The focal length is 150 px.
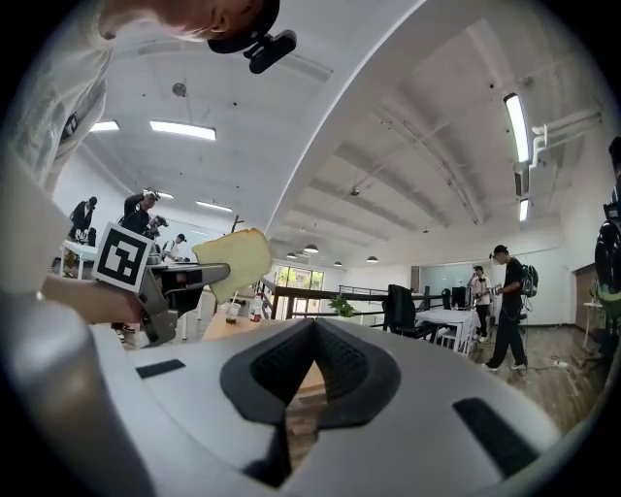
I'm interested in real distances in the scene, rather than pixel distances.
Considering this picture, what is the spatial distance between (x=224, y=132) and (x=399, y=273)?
25.845 feet

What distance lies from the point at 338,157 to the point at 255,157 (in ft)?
6.38

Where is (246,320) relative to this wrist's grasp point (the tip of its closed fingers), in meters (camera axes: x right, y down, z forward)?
(-0.459, 0.465, 0.812)

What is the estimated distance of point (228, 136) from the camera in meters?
2.44

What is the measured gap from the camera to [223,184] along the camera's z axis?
13.990 ft

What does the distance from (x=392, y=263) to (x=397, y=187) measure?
424.7cm

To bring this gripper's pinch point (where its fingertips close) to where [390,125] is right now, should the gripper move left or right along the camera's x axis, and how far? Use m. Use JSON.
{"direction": "right", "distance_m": 1.156}

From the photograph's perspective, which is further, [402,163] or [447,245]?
[447,245]

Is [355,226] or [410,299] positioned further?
[355,226]

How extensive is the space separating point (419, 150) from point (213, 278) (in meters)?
3.17

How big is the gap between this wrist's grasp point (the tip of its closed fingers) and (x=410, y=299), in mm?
2074

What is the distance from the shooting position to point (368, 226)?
243.31 inches

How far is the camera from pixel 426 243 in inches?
207.95

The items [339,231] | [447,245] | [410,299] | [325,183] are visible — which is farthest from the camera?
[339,231]

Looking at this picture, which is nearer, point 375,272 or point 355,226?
point 355,226

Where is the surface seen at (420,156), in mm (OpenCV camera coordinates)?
(2134, -1800, 2262)

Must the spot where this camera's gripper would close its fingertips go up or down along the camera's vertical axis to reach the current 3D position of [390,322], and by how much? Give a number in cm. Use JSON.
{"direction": "down", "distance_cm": 84.8}

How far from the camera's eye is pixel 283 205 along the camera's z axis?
2.15m

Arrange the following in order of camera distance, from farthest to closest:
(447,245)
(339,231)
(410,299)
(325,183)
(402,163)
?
1. (339,231)
2. (447,245)
3. (325,183)
4. (402,163)
5. (410,299)

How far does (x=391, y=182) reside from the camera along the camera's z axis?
10.328 ft

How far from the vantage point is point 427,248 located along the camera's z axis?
5.22 metres

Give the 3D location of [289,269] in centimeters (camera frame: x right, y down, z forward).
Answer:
(-119.8, 112.7, 734.4)

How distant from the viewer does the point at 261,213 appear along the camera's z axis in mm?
5982

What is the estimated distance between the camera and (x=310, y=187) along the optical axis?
13.119 feet

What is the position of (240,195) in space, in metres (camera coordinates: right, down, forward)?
(-2.667, -1.885, 4.880)

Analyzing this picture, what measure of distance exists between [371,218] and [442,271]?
3810 mm

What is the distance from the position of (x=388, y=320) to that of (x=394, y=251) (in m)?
5.79
